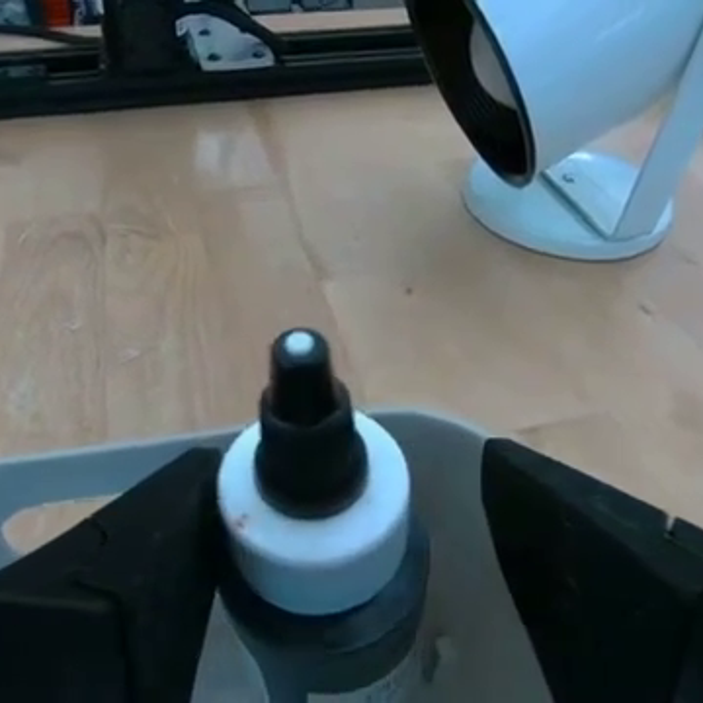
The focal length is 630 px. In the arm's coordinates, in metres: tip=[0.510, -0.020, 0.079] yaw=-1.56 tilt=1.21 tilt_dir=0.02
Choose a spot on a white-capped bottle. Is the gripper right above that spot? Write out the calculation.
White-capped bottle: at (309, 487)
Spot straight below the gripper: (341, 670)
Offset right in the picture ≈ -0.008 m
Offset up in the picture ≈ -0.020 m (measured parallel to the ground, though from here the point appears above the landing spot)
Picture right, in the arm's axes = (cos(yaw), sin(yaw)) = (cos(-1.56), sin(-1.56)) = (0.011, -1.000)
Picture up, in the arm's axes = (-sin(yaw), cos(yaw)) = (1.000, 0.011)
Move = offset right * picture right + offset up * picture up = -0.008 * (0.011, -1.000) + (-0.020) * (1.000, 0.011) = (-0.020, 0.008) m
New position = tip + move = (0.510, -0.020) + (-0.020, 0.008) = (0.490, -0.012) m
Length of the move = sqrt((-0.020)^2 + 0.008^2) = 0.022 m
Lined up (within 0.02 m)? 0.022 >= 0.02, so no
